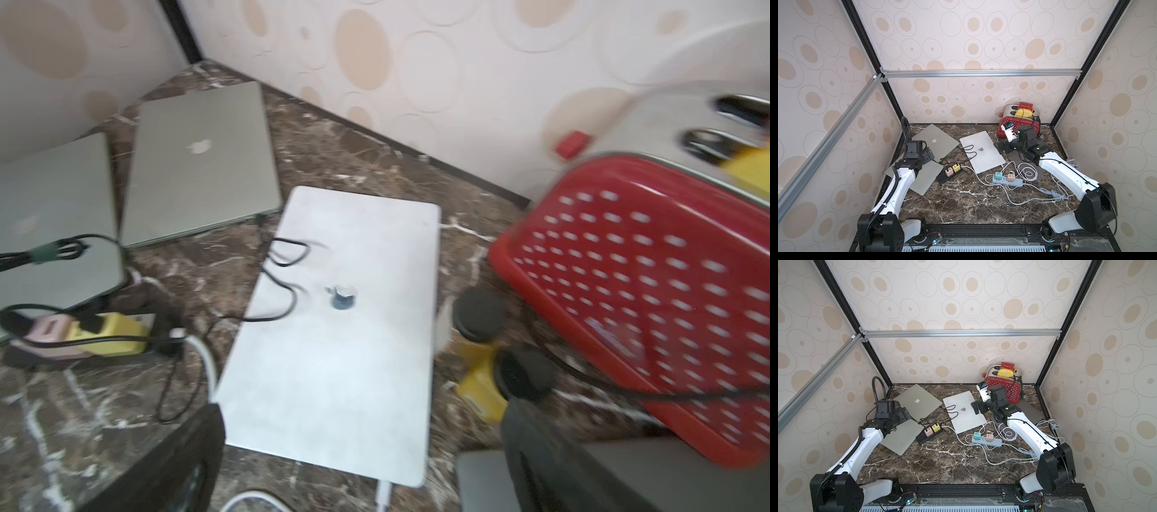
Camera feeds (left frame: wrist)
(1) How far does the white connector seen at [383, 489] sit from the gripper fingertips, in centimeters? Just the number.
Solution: 22.4
